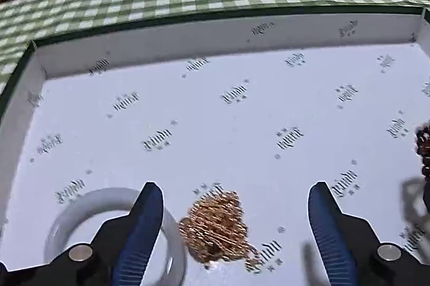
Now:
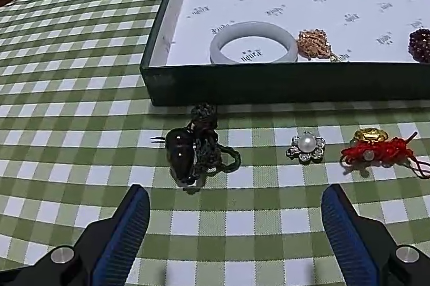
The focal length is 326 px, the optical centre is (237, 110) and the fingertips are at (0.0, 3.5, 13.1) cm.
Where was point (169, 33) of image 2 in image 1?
out of view
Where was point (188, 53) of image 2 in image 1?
[23, 247]
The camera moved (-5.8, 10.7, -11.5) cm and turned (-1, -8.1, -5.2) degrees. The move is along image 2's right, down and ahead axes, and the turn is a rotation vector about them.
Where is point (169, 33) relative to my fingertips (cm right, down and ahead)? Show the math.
Same point in image 1: out of view, so can't triangulate
Estimated depth ≈ 27.0 cm
Right of the camera ≈ -5.8 cm
Down from the camera ≈ -6.5 cm
Offset = (right, down, depth) - fingertips = (-5.8, -6.5, 27.0) - (0.0, 3.5, 13.1) = (-5.8, -10.0, 13.9) cm
Would closing now pinch that exact spot? no
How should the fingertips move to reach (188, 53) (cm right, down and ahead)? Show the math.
Same point in image 1: (23, 247)
Lens distortion: too large to triangulate
Estimated depth ≈ 26.3 cm
Right of the camera = (x - centre x) · depth / focal length = (188 - 237) · 26.3 / 326 = -4.0 cm
Down from the camera = (y - centre y) · depth / focal length = (53 - 110) · 26.3 / 326 = -4.6 cm
Offset = (right, down, depth) - fingertips = (-4.0, -4.6, 26.3) - (0.0, 3.5, 13.1) = (-4.0, -8.1, 13.2) cm
Would closing now pinch that exact spot? no
